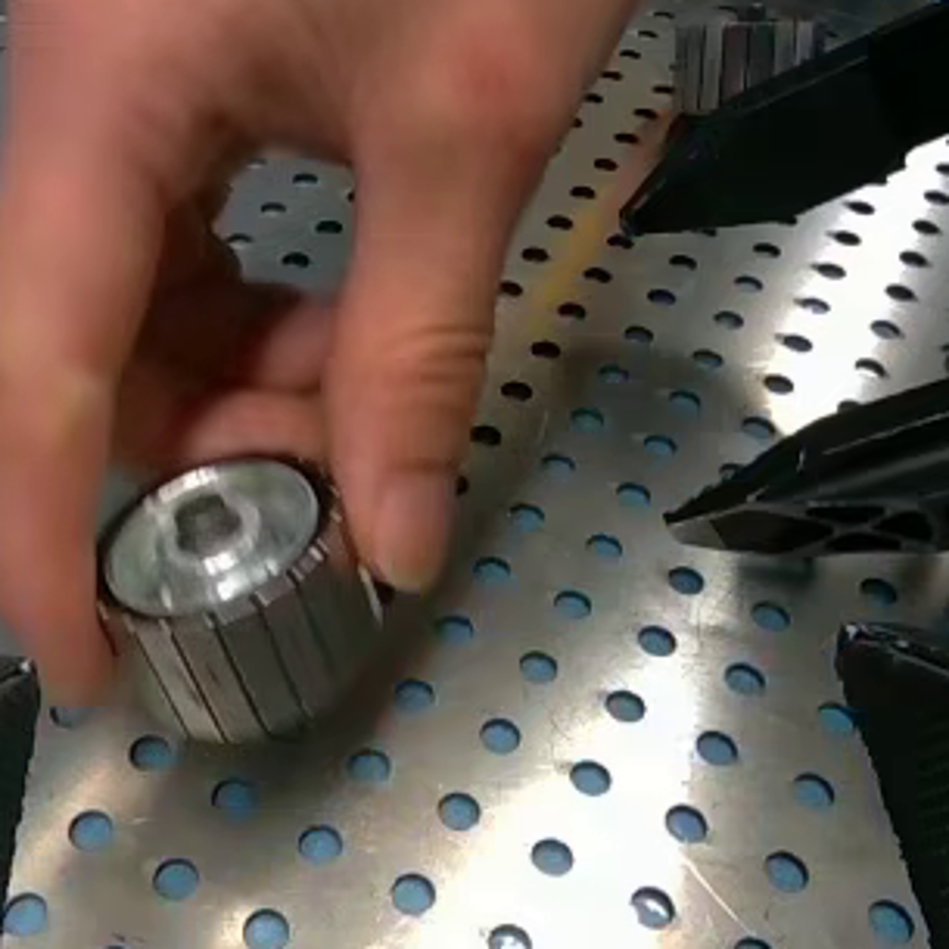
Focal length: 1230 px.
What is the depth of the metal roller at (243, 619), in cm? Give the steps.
Physical size ≈ 4.1 cm
Opposite edges: (186, 474), (289, 735)
Size in pixels = sqrt((289 - 186)^2 + (735 - 474)^2) = 281 px
Depth = focal length * physical size / size in pixels = 1230 * 4.1 / 281 = 17.9 cm
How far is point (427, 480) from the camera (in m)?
0.16
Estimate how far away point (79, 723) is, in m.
0.21
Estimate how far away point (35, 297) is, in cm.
15.1
